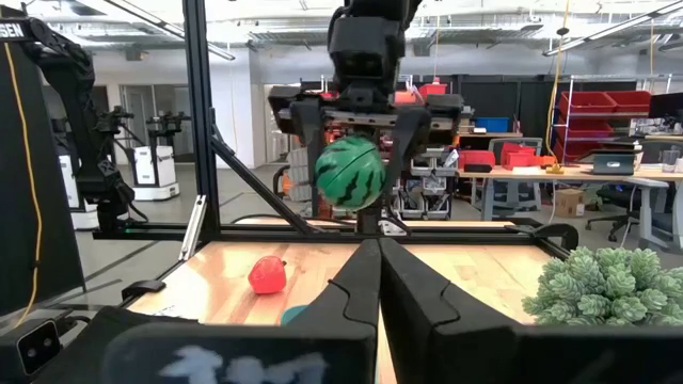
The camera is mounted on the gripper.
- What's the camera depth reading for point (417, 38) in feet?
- 15.6 feet.
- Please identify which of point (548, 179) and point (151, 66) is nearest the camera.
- Point (548, 179).
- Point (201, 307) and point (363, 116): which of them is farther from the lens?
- Point (201, 307).
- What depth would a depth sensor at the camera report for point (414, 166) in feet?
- 8.0 feet.
